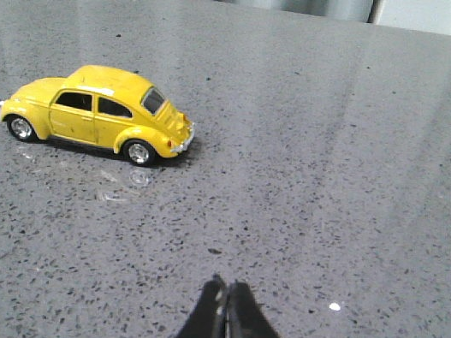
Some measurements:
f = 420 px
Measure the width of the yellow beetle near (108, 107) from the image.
4.7 cm.
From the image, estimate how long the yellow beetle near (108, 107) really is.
10.2 cm.
